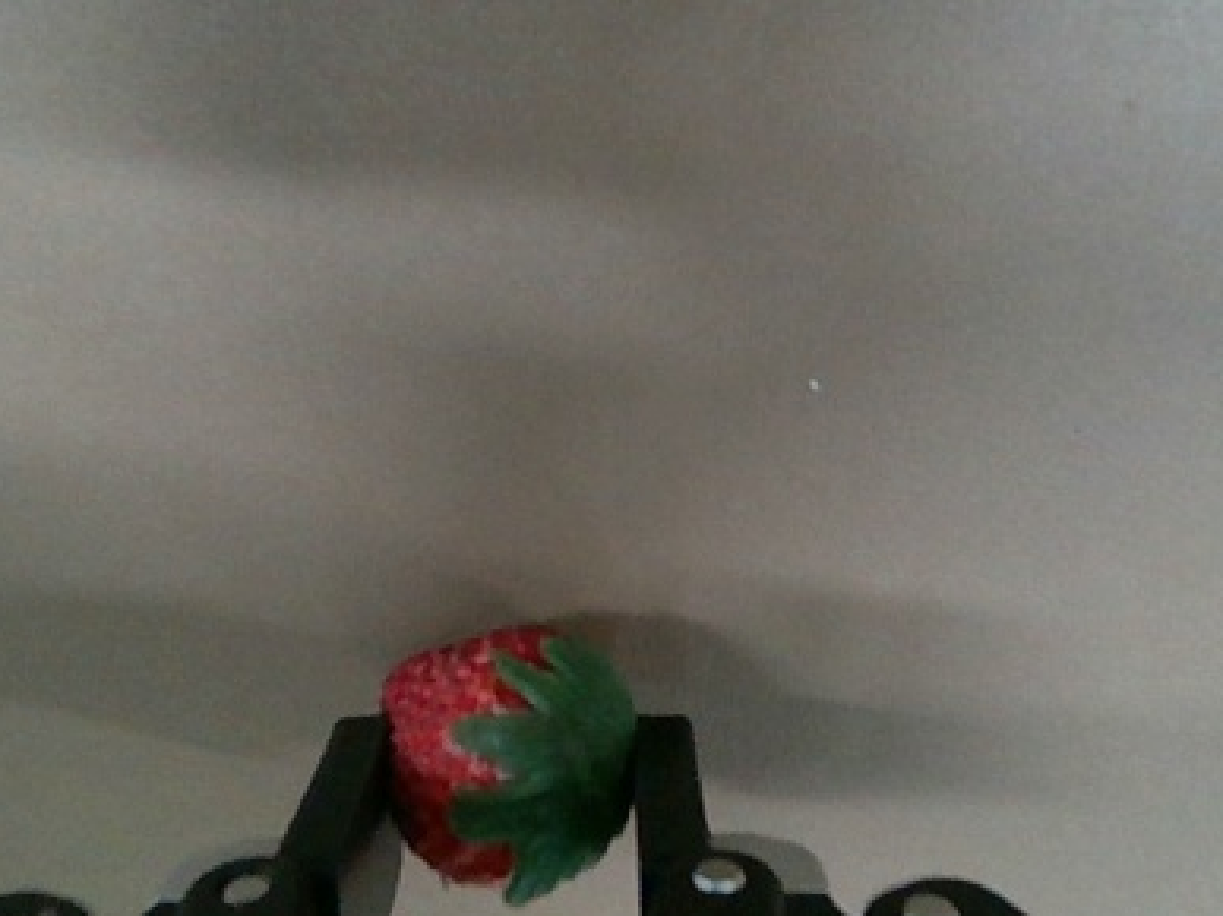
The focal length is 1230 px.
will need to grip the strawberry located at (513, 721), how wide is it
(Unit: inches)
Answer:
1.1
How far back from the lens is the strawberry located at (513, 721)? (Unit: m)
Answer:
0.139
